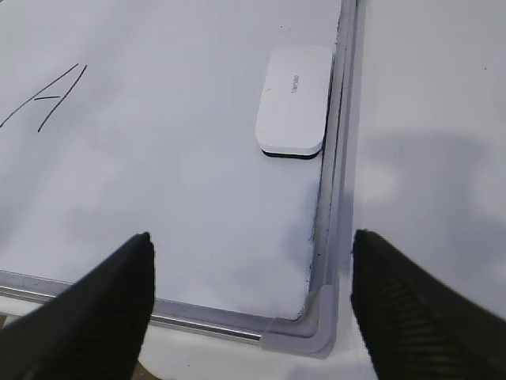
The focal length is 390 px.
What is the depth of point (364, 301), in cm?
10.7
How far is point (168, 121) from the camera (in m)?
0.401
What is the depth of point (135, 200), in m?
0.350
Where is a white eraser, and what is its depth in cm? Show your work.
Position in the image: (292, 111)
Edge pixels: (262, 97), (327, 104)
Apparent span = √((327 - 262)² + (104 - 97)²) = 65 px
Real span ≈ 6.4 cm
Depth = focal length · real span / apparent span = 390 · 6.4 / 65 = 38.4 cm
